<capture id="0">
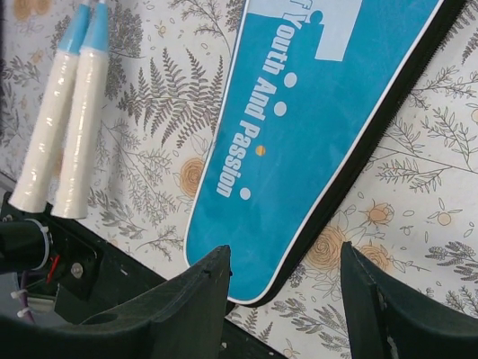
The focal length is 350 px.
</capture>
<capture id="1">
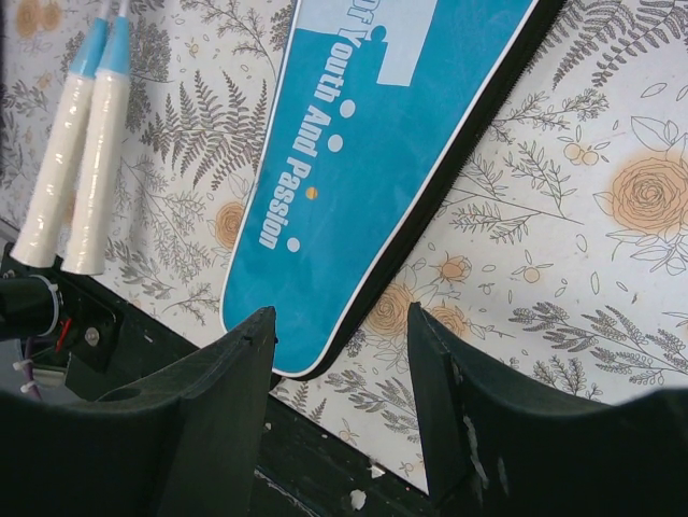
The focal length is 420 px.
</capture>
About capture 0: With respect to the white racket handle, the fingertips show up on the right side of the frame.
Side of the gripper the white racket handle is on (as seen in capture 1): left
